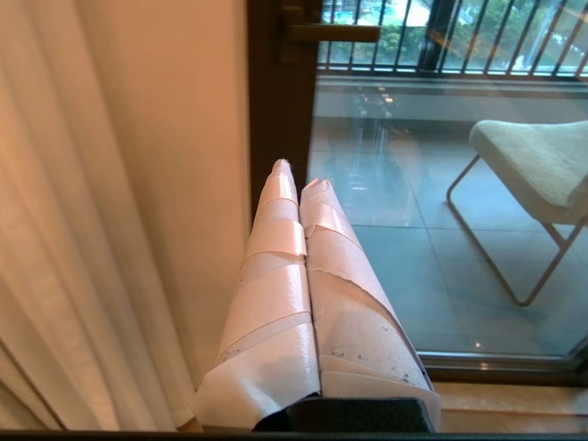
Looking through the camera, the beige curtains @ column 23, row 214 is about 18 inches away.
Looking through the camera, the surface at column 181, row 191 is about 25 inches away.
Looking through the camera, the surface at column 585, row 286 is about 41 inches away.
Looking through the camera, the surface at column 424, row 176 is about 32 inches away.
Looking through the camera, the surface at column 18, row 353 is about 24 inches away.
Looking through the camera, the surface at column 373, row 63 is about 26 inches away.
